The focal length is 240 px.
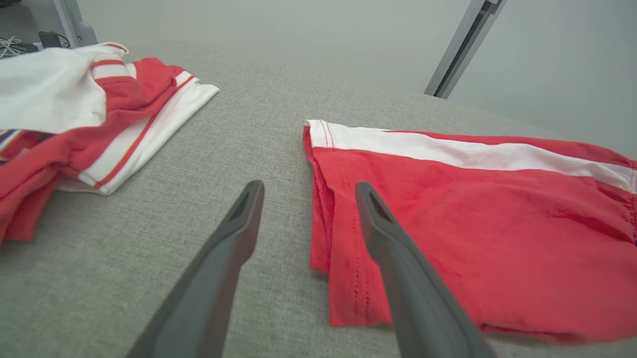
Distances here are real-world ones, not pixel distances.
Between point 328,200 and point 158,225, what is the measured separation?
10.4 centimetres

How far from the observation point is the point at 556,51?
56.8 cm

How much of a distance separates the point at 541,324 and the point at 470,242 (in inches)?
2.19

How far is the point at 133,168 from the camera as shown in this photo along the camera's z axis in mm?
160

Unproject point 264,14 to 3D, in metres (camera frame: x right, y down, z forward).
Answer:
(-0.134, -0.392, 0.600)

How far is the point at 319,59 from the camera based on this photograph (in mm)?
659

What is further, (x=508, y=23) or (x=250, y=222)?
(x=508, y=23)

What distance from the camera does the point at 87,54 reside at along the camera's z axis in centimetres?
16.9

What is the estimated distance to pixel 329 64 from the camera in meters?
0.661

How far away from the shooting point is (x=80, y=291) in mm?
114

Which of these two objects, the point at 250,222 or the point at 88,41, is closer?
the point at 250,222

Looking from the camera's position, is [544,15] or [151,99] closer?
[151,99]

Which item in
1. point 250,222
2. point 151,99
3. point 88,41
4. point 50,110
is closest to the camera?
point 250,222

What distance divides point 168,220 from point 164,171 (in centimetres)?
4.2

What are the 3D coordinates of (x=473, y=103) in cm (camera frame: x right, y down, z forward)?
(44.0, -19.6, 68.8)

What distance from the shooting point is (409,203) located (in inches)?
6.92

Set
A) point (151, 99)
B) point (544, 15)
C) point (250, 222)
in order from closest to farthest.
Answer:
point (250, 222) → point (151, 99) → point (544, 15)

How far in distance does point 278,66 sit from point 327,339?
0.320 meters

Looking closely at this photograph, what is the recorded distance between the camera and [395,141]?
21.3 centimetres

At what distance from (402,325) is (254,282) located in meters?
0.089

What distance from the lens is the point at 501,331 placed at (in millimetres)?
134

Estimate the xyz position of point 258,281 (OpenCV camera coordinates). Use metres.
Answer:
(-0.032, 0.059, 0.131)

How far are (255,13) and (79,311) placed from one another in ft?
2.217
